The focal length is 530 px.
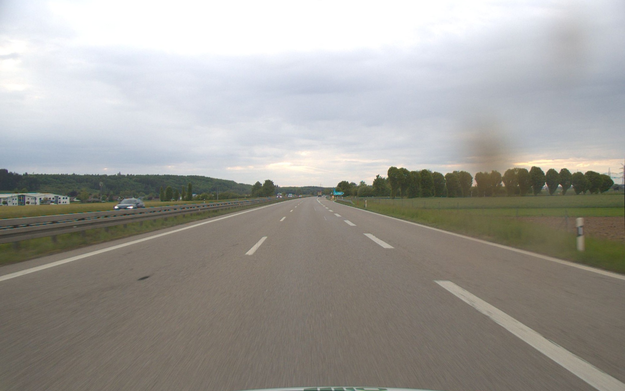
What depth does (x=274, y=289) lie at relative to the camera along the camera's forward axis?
8600 millimetres

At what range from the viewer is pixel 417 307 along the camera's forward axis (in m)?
7.38

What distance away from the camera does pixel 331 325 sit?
6320 mm

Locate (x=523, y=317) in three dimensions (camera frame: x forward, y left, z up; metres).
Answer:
(6.75, -2.64, -1.53)

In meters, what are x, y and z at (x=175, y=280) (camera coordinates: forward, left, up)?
(9.41, 2.54, -1.50)

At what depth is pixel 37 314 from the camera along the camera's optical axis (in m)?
6.75

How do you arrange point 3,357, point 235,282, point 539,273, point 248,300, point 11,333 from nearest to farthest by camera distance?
point 3,357 → point 11,333 → point 248,300 → point 235,282 → point 539,273

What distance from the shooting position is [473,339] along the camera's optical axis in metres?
5.70

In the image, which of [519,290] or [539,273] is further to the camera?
[539,273]

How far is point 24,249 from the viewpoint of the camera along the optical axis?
13.8m

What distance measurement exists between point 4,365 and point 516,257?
457 inches

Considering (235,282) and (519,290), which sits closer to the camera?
(519,290)

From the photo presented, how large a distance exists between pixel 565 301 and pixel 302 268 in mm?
5165

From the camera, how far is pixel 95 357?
4.94 meters

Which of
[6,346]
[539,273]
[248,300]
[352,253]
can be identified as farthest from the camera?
[352,253]

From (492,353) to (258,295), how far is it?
3.88 meters

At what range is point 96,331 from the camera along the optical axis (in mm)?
5875

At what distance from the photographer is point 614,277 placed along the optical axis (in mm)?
10149

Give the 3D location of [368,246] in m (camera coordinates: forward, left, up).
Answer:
(15.98, -1.54, -1.57)

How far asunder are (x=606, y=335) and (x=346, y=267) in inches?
234

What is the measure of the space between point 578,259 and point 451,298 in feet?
21.1

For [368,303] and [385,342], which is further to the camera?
[368,303]

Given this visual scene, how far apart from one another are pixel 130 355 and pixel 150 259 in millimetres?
7777
